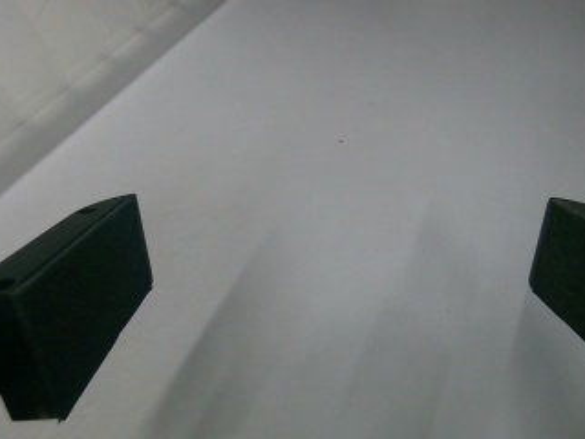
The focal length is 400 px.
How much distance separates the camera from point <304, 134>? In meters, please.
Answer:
0.162
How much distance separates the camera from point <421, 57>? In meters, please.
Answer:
0.182
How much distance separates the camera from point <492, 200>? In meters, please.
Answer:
0.140
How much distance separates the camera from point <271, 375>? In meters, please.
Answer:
0.115
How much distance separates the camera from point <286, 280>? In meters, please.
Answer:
0.130
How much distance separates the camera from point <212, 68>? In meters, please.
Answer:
0.188
